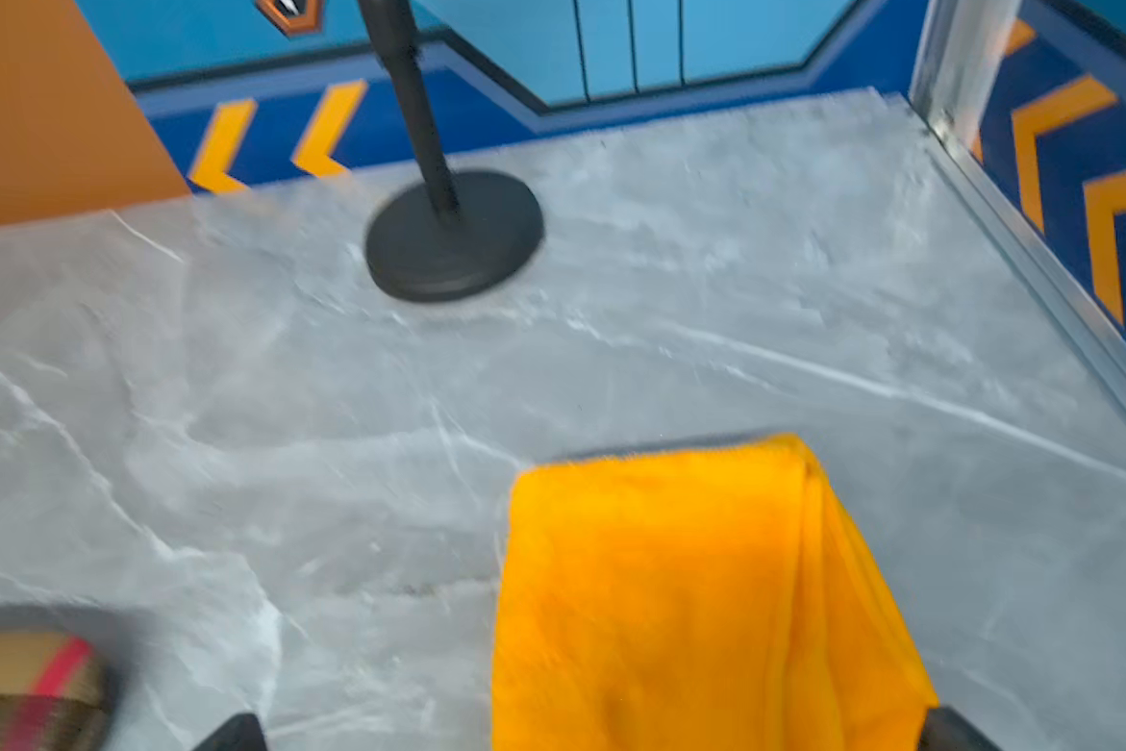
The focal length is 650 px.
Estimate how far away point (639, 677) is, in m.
0.210
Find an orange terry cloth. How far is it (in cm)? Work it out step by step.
Pixel: (713, 695)
Edge pixels: (493, 726), (935, 697)
Size in the image = sqrt((935 - 493)^2 + (726 - 697)^2) = 443 px
True size: about 14.0 cm
Distance = focal length * true size / size in the image = 650 * 14.0 / 443 = 20.5 cm
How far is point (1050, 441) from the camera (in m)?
0.283
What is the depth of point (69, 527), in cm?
31.7
